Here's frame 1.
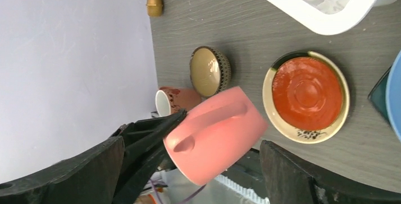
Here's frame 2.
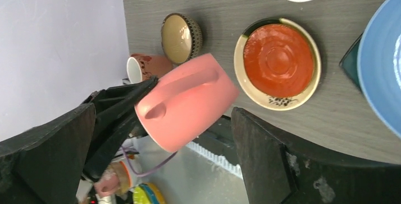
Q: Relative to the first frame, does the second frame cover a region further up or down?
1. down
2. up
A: 1
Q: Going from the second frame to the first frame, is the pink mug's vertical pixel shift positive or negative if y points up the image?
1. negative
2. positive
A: 1
